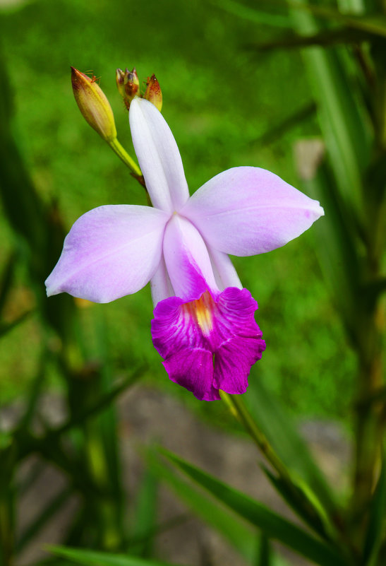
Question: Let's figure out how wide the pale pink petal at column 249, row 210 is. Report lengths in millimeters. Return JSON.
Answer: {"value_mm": 22}

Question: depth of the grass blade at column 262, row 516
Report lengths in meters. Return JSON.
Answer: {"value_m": 0.280}

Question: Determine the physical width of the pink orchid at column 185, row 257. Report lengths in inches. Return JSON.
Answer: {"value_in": 2.9}

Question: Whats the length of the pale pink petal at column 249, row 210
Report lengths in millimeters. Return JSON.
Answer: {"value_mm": 37}

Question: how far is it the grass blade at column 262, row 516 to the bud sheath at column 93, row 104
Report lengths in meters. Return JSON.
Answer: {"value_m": 0.137}

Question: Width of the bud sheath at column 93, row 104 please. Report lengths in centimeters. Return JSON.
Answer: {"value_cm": 0.7}

